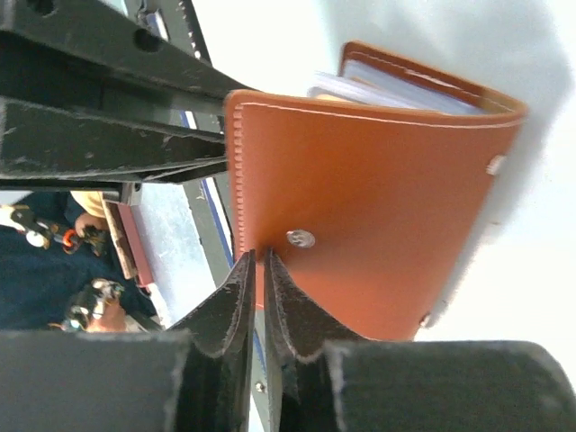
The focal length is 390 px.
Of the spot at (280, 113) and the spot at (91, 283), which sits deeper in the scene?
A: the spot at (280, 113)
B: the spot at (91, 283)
B

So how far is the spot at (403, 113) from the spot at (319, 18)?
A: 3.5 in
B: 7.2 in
A

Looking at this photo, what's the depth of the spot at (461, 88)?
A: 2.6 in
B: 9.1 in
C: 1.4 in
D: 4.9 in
D

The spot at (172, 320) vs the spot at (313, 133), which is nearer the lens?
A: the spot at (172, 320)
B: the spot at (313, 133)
B

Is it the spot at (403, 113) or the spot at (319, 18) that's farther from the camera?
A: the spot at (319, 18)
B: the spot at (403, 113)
A

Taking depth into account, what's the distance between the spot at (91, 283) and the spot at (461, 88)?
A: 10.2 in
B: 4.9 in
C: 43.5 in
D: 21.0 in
C

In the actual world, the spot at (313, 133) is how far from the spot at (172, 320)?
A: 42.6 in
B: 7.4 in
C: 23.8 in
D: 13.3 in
C

